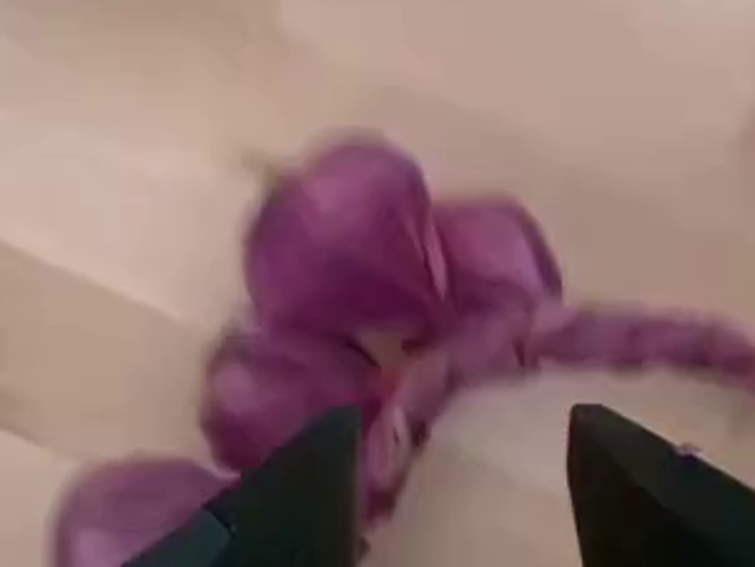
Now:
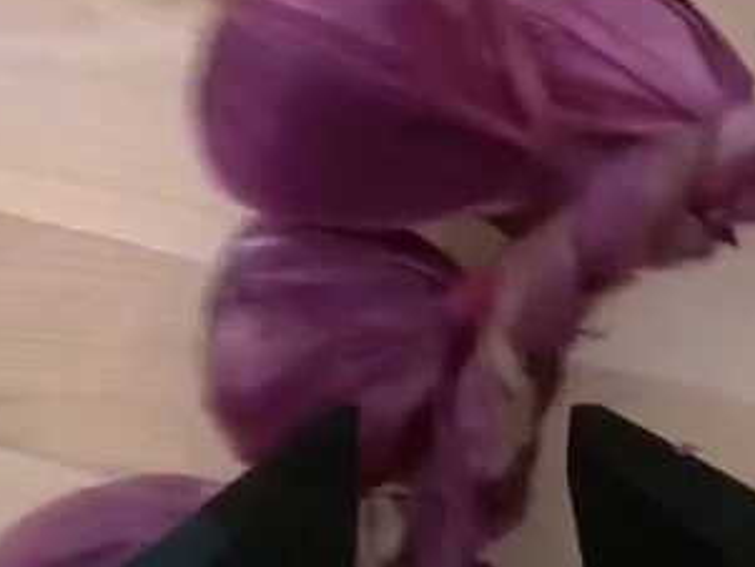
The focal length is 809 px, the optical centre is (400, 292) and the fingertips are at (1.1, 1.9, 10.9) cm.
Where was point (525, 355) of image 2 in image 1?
[409, 420]
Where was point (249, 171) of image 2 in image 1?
[271, 284]
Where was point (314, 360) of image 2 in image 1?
[289, 405]
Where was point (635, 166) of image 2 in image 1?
[482, 322]
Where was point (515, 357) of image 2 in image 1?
[404, 421]
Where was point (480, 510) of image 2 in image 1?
[368, 509]
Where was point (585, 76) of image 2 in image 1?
[465, 262]
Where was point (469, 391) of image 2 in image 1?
[375, 435]
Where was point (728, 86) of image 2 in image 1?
[547, 284]
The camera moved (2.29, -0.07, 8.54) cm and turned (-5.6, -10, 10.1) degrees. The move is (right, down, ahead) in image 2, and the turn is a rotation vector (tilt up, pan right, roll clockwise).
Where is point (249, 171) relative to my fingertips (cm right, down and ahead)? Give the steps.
Match in image 1: (271, 284)
Lens distortion: small
With the camera's turn undone = (271, 284) rotated by (5.6, 10, -10.1) degrees = (406, 216)
Parallax in x = 406 - 249 = 157 px
Pixels from centre = 406 - 400 = 6 px
Depth = (focal length * move right - pixels from centre * move ahead) / parallax = (809 * 2.29 - 6 * 8.54) / 157 = (1852.61 - 51.24) / 157 = 1801.37 / 157 = 11.5 cm
Right of the camera = (x - centre x) * depth / focal length = (249 - 400) * 11.5 / 809 = -2.1 cm
Down from the camera = (y - centre y) * depth / focal length = (171 - 292) * 11.5 / 809 = -1.7 cm
From the fingertips = (right, down, depth) - fingertips = (-2.1, -1.7, 11.5) - (1.1, 1.9, 10.9) = (-3.2, -3.6, 0.6) cm
If I closed now, would that point be between the fingertips? no
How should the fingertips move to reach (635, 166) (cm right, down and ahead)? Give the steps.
Match in image 1: (482, 322)
Lens distortion: small
With the camera's turn undone = (482, 322) rotated by (5.6, 10, -10.1) degrees = (626, 215)
Parallax in y = 215 - 166 = 49 px
Pixels from centre = 215 - 292 = -77 px
Depth = (focal length * move down - pixels from centre * move ahead) / parallax = (809 * (-0.07) - (-77) * 8.54) / 49 = (-56.63 - (-657.58)) / 49 = 600.95 / 49 = 12.3 cm
Right of the camera = (x - centre x) * depth / focal length = (635 - 400) * 12.3 / 809 = 3.6 cm
Down from the camera = (y - centre y) * depth / focal length = (166 - 292) * 12.3 / 809 = -1.9 cm
From the fingertips = (right, down, depth) - fingertips = (3.6, -1.9, 12.3) - (1.1, 1.9, 10.9) = (2.5, -3.8, 1.4) cm
If I closed now, would that point be between the fingertips? no
